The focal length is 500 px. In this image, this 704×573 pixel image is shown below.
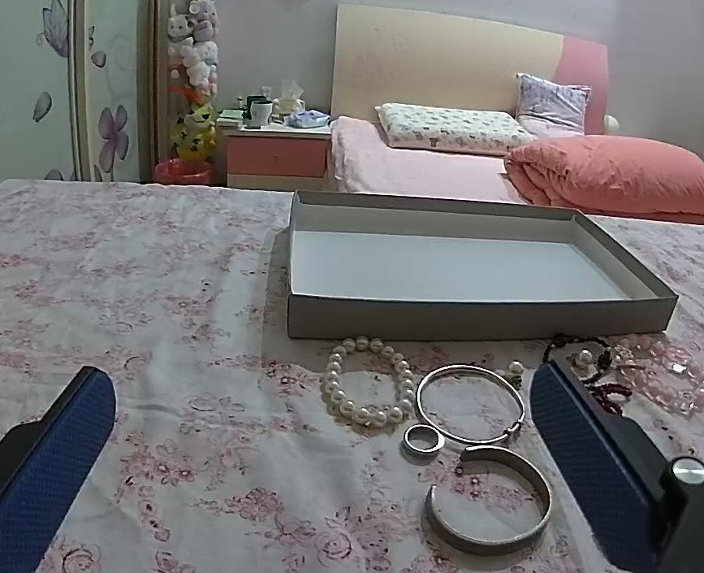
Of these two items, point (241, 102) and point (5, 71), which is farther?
point (241, 102)

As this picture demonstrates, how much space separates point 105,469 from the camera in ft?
0.727

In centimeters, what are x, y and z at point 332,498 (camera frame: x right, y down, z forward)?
(-0.8, 10.5, 23.1)

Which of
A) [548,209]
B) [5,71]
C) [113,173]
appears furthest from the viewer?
[113,173]

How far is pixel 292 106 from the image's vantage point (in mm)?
2204

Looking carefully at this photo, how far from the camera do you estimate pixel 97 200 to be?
0.526m

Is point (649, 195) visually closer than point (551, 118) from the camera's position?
Yes

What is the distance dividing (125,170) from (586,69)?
7.751 feet

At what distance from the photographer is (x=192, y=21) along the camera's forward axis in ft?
6.252

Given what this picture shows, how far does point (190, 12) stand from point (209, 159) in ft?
2.275

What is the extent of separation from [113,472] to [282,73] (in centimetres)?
233.6

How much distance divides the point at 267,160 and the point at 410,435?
1.995 meters

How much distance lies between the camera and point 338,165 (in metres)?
1.856

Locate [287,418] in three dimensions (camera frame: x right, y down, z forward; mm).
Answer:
(-36, 75, 278)

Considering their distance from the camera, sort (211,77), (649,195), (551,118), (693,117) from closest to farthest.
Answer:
(649,195) → (211,77) → (551,118) → (693,117)

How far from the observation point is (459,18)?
214.5 cm

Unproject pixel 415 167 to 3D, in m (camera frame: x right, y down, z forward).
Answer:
(0.232, -0.425, 1.772)

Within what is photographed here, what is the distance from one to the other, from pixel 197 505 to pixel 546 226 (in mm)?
469

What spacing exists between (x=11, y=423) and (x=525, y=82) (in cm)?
250.1

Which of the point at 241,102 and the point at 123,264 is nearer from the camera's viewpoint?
the point at 123,264

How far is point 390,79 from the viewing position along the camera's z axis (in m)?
2.253

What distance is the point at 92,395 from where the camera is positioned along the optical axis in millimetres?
96

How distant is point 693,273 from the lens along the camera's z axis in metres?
0.497
